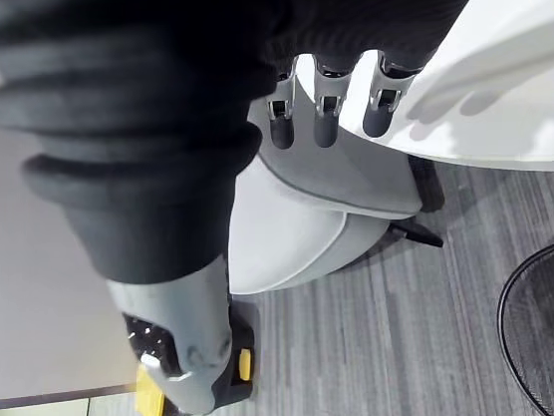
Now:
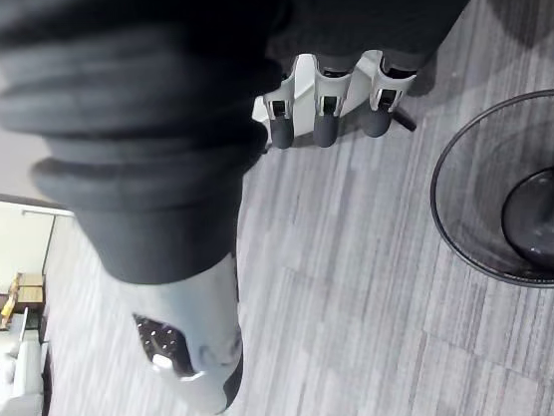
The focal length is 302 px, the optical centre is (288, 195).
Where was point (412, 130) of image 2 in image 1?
[439, 246]
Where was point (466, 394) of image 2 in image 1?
out of view
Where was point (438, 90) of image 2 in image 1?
[451, 203]
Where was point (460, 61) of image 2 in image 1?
[461, 174]
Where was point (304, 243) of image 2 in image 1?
[365, 388]
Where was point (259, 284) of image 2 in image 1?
out of view
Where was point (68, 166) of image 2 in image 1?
on the gripper
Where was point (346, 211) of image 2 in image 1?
[401, 344]
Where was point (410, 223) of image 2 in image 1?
[480, 352]
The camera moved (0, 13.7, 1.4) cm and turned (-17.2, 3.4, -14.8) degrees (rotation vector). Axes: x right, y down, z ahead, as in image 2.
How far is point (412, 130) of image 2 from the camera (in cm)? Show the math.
In image 1: (439, 246)
Lens distortion: small
Corrected for the turn = (439, 246) rotated by (17.2, -3.4, 14.8) degrees = (409, 188)
Disparity in y = 188 - 130 = 58 px
Pixels from centre = 188 - 195 = -7 px
Depth = (focal length * move down - pixels from centre * move ahead) / disparity = (302 * 13.7 - (-7) * 1.4) / 58 = (4137.4 - (-9.8)) / 58 = 4147.2 / 58 = 71.5 cm
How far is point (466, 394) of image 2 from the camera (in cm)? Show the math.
In image 1: out of view, so can't triangulate
Estimated depth ≈ 53.3 cm
